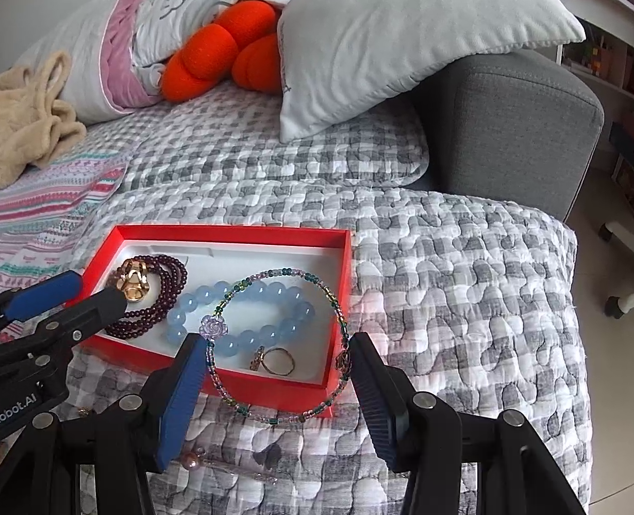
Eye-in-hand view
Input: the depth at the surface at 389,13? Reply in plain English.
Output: I'd say 25.5 centimetres.
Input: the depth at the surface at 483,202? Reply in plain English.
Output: I'd say 28.1 centimetres.
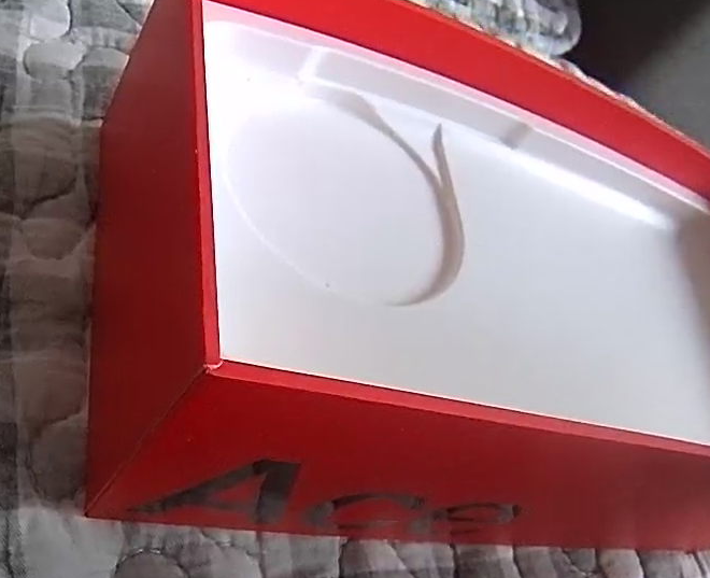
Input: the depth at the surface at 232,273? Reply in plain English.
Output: I'd say 12.4 centimetres.
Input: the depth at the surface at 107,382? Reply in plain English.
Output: I'd say 12.6 centimetres.
